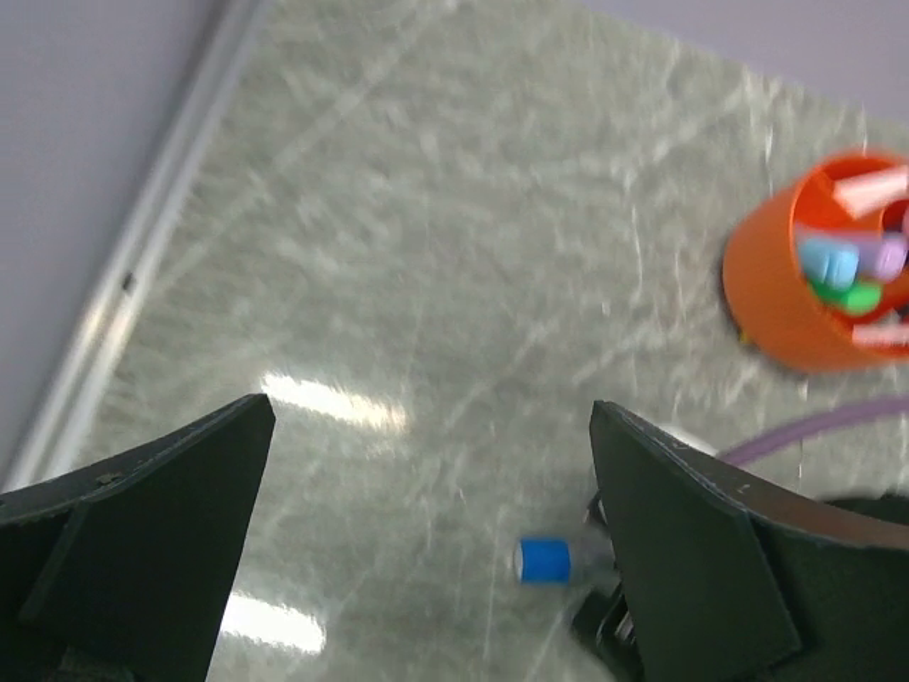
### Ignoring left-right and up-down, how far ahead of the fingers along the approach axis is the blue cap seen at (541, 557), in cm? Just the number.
4.3

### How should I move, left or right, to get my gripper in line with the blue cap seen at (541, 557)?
right

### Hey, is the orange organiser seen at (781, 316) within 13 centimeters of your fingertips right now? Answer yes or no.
no

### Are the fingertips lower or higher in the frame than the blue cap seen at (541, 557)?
higher

